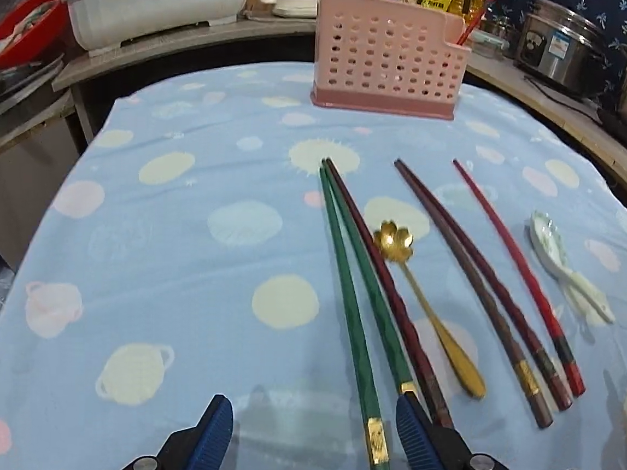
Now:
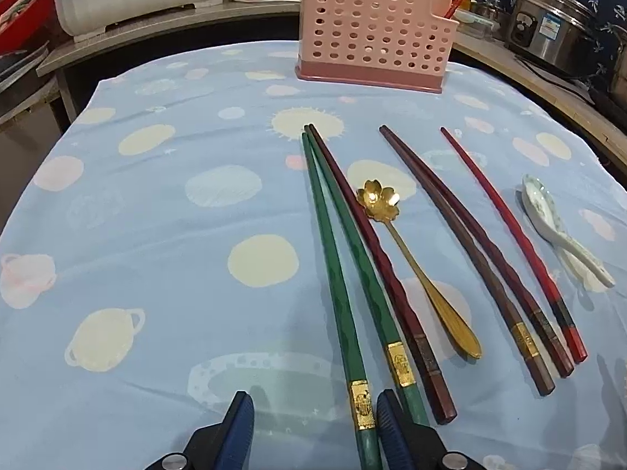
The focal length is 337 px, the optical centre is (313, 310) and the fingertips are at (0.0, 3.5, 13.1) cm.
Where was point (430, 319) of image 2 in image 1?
[440, 360]
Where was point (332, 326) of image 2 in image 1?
[349, 366]
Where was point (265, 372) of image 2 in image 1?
[288, 410]
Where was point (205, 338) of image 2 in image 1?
[232, 376]
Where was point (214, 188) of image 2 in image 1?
[235, 225]
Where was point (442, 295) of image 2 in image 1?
[451, 336]
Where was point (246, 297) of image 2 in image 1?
[270, 338]
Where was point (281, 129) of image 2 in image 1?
[299, 162]
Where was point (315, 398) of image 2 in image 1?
[334, 433]
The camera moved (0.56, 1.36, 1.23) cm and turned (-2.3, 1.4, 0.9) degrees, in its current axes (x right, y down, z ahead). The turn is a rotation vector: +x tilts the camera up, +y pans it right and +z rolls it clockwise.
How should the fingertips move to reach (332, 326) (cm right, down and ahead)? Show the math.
In image 1: (349, 366)
Lens distortion: small
With the camera's turn undone = (349, 366) rotated by (2.3, -1.4, -0.9) degrees = (341, 352)
Shift in y = 352 - 326 = 26 px
Pixels from centre = 352 - 310 = 42 px
Depth = (focal length × move down - pixels from centre × move ahead) / shift = (337 × 1.36 - 42 × 1.23) / 26 = (458.32 - 51.66) / 26 = 406.66 / 26 = 15.6 cm
Right of the camera = (x - centre x) × depth / focal length = (332 - 313) × 15.6 / 337 = 0.9 cm
Down from the camera = (y - centre y) × depth / focal length = (326 - 310) × 15.6 / 337 = 0.7 cm
From the fingertips = (right, down, depth) - fingertips = (0.9, 0.7, 15.6) - (0.0, 3.5, 13.1) = (0.9, -2.8, 2.5) cm
If I closed now, would that point be between the fingertips? no
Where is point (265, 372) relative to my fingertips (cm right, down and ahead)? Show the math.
In image 1: (288, 410)
Lens distortion: too large to triangulate
Depth ≈ 13.6 cm
Right of the camera = (x - centre x) × depth / focal length = (265 - 313) × 13.6 / 337 = -1.9 cm
Down from the camera = (y - centre y) × depth / focal length = (372 - 310) × 13.6 / 337 = 2.5 cm
From the fingertips = (right, down, depth) - fingertips = (-1.9, 2.5, 13.6) - (0.0, 3.5, 13.1) = (-1.9, -1.0, 0.5) cm
If I closed now, would that point be between the fingertips? maybe
